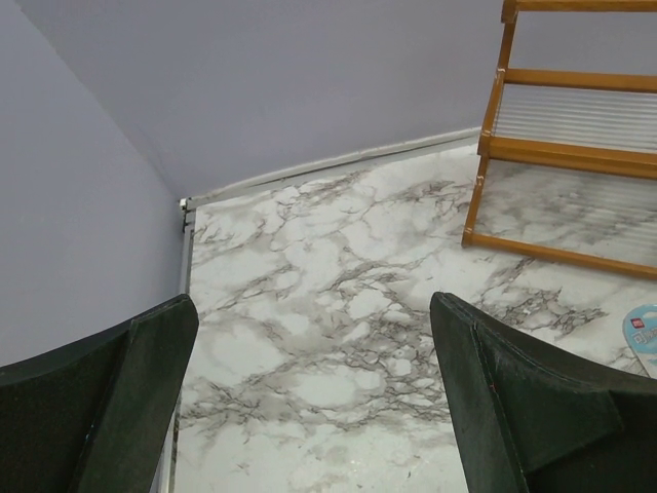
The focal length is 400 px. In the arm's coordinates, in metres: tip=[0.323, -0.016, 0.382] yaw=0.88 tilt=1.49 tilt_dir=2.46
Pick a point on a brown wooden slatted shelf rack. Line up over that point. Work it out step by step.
Brown wooden slatted shelf rack: at (634, 161)
Spot straight below the gripper: (384, 456)
Gap right in the image: about 0.287 m
Gap up in the image: about 0.236 m
Image right, in the arm's axes = (cos(yaw), sin(yaw)) = (cos(0.88), sin(0.88)) = (0.637, 0.771)
Image up, in the arm's axes = (-sin(yaw), cos(yaw)) = (-0.771, 0.637)
Move = gap right * image right + gap up * image up = 0.287 * (0.637, 0.771) + 0.236 * (-0.771, 0.637) = (0.001, 0.372) m
Target = tip + move = (0.323, -0.016) + (0.001, 0.372) = (0.324, 0.356) m
Length of the move = sqrt(0.001^2 + 0.372^2) = 0.372 m
Lined up before the move (within 0.02 m)? 0.372 >= 0.02, so no
